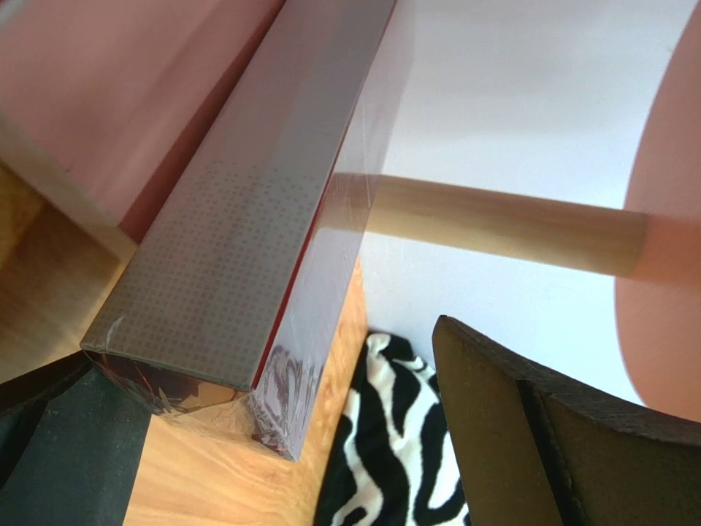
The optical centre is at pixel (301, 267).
1. If the gripper's fingertips are the origin and the axes are the camera's (x right, y down, z forward), what are the wooden peg's coordinates in millimetres?
(93, -38, 63)
